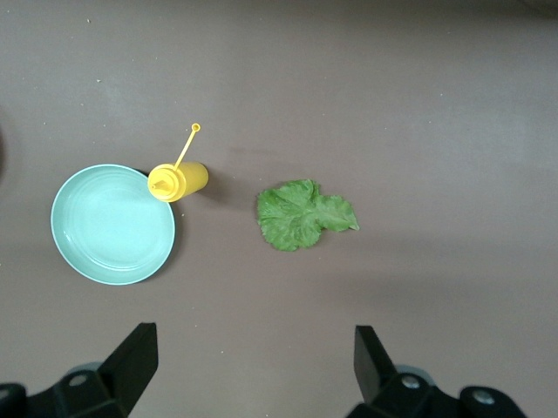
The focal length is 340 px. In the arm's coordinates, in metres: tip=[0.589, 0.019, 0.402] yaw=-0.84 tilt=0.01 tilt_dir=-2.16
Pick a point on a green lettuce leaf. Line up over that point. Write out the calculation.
Green lettuce leaf: pixel (293, 211)
Where the gripper would land: (271, 216)
Gap right in the image ≈ 0.036 m
Gap up in the image ≈ 0.010 m
Image right, in the arm's axes = (cos(yaw), sin(yaw)) = (cos(-0.84), sin(-0.84)) = (0.667, -0.745)
Image up, in the arm's axes = (-sin(yaw), cos(yaw)) = (0.745, 0.667)
Move = gap right · image right + gap up · image up = 0.036 · (0.667, -0.745) + 0.010 · (0.745, 0.667) = (0.031, -0.020) m
Goal = tip + move = (0.589, 0.019) + (0.031, -0.020) = (0.620, -0.001) m
Distance to move = √(0.031² + (-0.020)²) = 0.037 m
Lined up before moving (within 0.02 m)? 0.037 ≥ 0.02, so no
